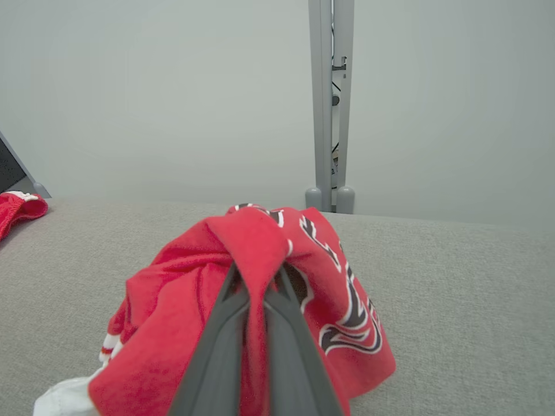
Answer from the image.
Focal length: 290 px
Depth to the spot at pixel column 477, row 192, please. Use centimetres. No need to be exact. Roughly 59 cm.
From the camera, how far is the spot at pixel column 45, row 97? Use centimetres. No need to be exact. Roughly 70 cm.
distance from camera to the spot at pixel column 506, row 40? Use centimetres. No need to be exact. Roughly 45 cm.
